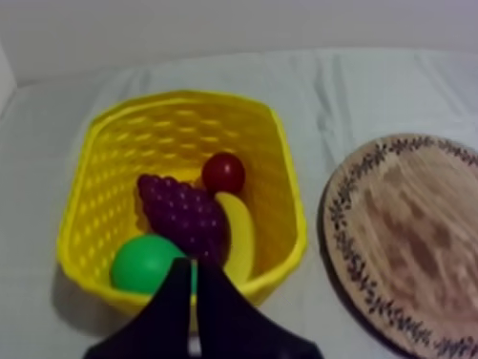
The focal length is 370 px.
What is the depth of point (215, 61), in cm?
60.6
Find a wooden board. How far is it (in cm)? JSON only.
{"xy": [413, 217], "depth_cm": 35.0}
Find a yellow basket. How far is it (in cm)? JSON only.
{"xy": [161, 133], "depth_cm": 40.7}
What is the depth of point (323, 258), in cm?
34.4
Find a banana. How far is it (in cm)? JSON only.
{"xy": [239, 263], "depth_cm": 32.2}
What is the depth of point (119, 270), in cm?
30.7
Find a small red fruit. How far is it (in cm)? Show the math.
Pixel: (223, 170)
Opposite edges: (202, 172), (244, 173)
Size in pixels = sqrt((244 - 202)^2 + (173 - 172)^2) = 42 px
True size: about 4.5 cm
Distance from the camera = focal length * true size / size in pixels = 370 * 4.5 / 42 = 39.6 cm
